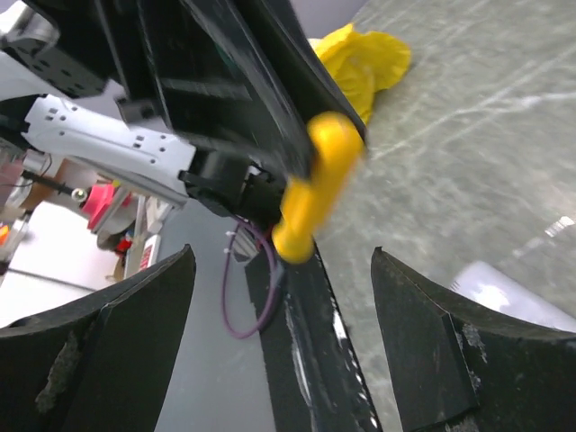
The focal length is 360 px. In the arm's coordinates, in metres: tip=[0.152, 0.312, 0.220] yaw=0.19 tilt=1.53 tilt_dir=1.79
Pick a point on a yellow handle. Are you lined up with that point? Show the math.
Yellow handle: pixel (337, 139)
Going straight down, the gripper lands at: (482, 354)
Gap right in the image ≈ 0.052 m, ignoring height (the point only appears left of the landing spot because of the viewpoint)
Gap up in the image ≈ 0.011 m
Image right, in the arm's axes = (cos(yaw), sin(yaw)) = (cos(0.19), sin(0.19)) = (0.982, 0.189)
Image up, in the arm's axes = (-sin(yaw), cos(yaw)) = (-0.189, 0.982)
Move = gap right × image right + gap up × image up = 0.052 × (0.982, 0.189) + 0.011 × (-0.189, 0.982) = (0.049, 0.021) m
Target = tip + move = (0.152, 0.312) + (0.049, 0.021) = (0.201, 0.333) m
Length of the move = √(0.049² + 0.021²) = 0.053 m
Lined up (within 0.02 m)? 0.053 ≥ 0.02, so no
